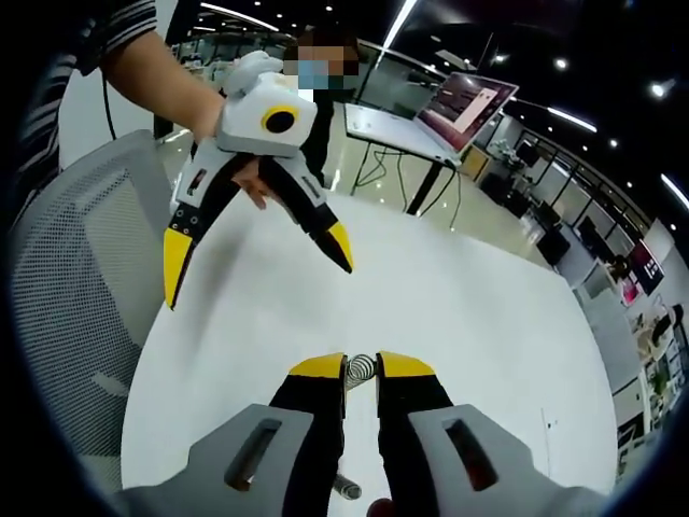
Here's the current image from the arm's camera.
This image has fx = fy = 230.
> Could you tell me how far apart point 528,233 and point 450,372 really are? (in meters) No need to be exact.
4.83 m
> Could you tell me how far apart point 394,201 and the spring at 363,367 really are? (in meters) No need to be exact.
2.17 m
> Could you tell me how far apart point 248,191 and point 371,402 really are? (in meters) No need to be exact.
0.27 m
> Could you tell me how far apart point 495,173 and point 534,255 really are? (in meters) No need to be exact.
1.99 m
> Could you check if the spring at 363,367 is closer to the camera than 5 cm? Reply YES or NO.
NO
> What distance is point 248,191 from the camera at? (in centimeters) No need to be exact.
24 cm
